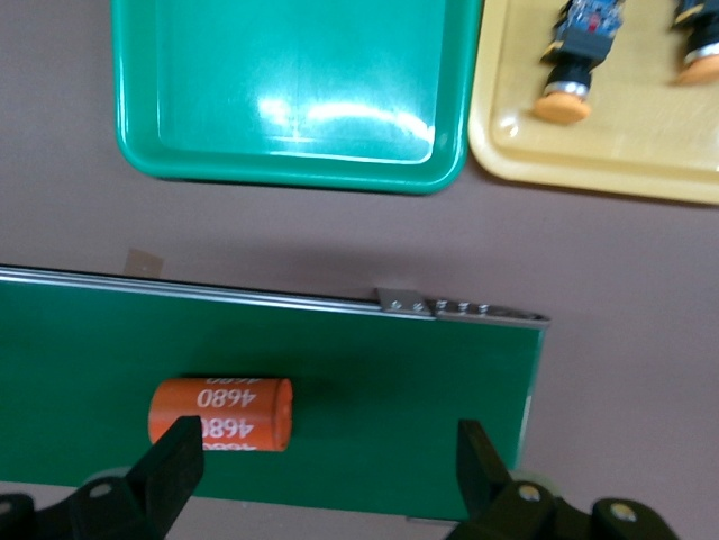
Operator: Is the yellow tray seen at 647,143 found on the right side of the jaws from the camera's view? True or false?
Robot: true
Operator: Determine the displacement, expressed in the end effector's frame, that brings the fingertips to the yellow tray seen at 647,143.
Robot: 232 mm to the right, 138 mm up, 182 mm forward
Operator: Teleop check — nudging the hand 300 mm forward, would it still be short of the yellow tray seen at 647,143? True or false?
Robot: false
